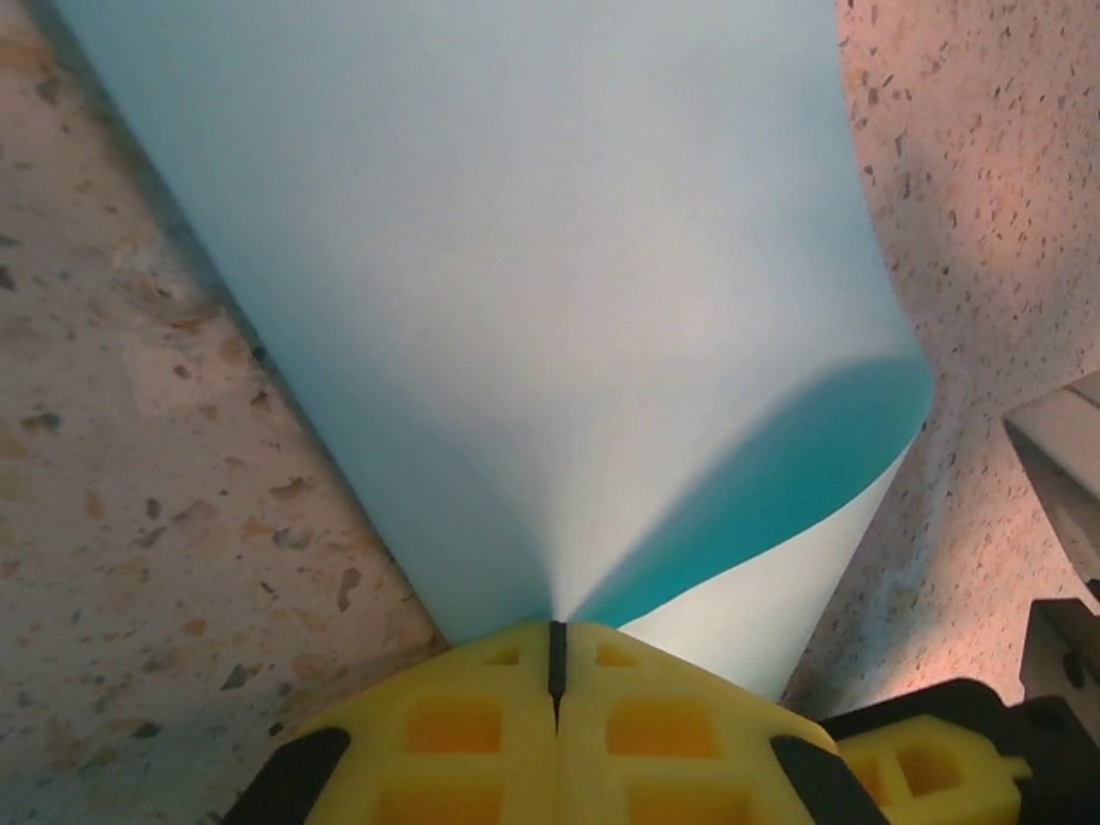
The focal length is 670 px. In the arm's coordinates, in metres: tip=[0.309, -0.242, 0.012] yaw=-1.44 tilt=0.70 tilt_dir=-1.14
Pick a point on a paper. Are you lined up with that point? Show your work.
Paper: at (547, 253)
Where the gripper would land if lowered vertically: (547, 648)
Offset right in the image ≈ -0.001 m
Offset up in the image ≈ 0.055 m
Image right, in the arm's axes = (cos(yaw), sin(yaw)) = (cos(-1.44), sin(-1.44)) = (0.130, -0.991)
Image up, in the arm's axes = (-sin(yaw), cos(yaw)) = (0.991, 0.130)
Move = offset right × image right + offset up × image up = -0.001 × (0.130, -0.991) + 0.055 × (0.991, 0.130) = (0.054, 0.008) m
New position = tip + move = (0.309, -0.242) + (0.054, 0.008) = (0.363, -0.234) m
Length of the move = √(0.054² + 0.008²) = 0.055 m
Lined up (within 0.02 m)? 0.055 ≥ 0.02, so no
